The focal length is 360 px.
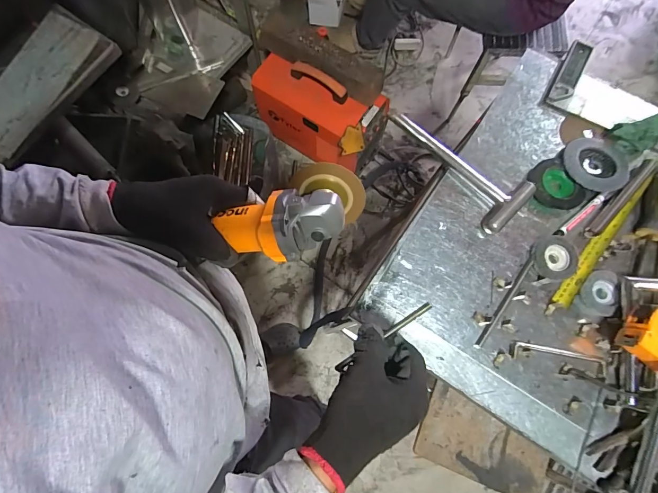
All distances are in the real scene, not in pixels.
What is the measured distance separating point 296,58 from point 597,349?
1.132 metres

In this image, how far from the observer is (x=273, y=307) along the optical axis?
1.396 m

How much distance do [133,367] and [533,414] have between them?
50.0 cm

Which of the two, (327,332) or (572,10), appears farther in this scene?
(572,10)

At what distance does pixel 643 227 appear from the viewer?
21.68 inches

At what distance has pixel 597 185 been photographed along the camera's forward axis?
563 millimetres

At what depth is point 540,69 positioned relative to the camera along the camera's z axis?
2.025ft

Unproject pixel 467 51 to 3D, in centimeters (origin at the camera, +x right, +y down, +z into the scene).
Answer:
(62.3, -88.5, 169.3)

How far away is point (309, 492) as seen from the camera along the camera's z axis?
301 millimetres

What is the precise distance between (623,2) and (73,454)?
2.619 metres

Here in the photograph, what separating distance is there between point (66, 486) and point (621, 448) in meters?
0.601

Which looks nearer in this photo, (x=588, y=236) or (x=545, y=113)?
(x=588, y=236)

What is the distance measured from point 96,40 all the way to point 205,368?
927mm

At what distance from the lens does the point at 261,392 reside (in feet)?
1.514

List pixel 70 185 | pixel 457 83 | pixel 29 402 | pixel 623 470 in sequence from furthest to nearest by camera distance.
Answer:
pixel 457 83, pixel 623 470, pixel 70 185, pixel 29 402

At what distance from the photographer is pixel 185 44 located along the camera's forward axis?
1216mm

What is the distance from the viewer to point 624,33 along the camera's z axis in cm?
179.3

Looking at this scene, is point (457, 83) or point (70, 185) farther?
point (457, 83)

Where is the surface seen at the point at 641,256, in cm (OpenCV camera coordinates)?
(45.6, 1.6, 55.4)

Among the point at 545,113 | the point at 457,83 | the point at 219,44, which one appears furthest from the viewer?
the point at 457,83

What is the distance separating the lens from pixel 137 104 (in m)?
1.148

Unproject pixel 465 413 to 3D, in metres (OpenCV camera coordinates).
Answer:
(0.332, 0.412, 0.886)

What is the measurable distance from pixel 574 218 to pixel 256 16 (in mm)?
1851
